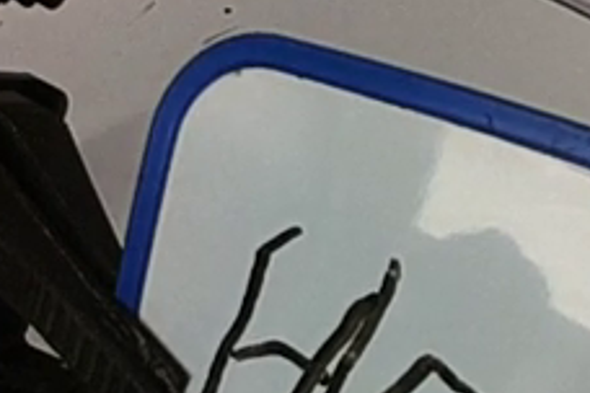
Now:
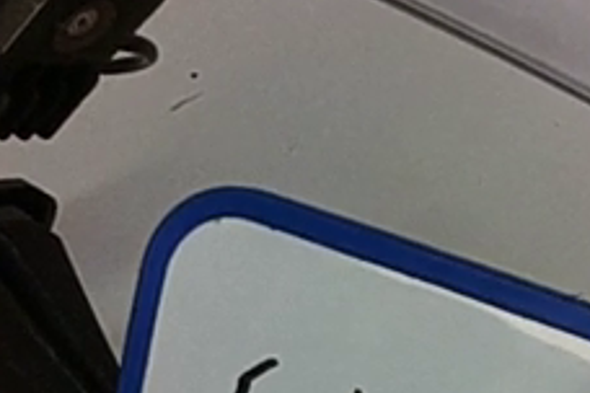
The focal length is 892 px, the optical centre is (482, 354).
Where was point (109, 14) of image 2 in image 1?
out of view
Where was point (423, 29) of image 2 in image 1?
out of view
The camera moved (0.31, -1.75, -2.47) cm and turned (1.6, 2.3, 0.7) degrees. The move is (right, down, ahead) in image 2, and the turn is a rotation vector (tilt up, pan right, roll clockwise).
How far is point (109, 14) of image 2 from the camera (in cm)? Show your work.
In image 1: out of view, so can't triangulate
Depth by eye ≈ 16.6 cm
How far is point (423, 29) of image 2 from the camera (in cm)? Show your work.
In image 1: out of view, so can't triangulate
Depth by eye ≈ 60.9 cm
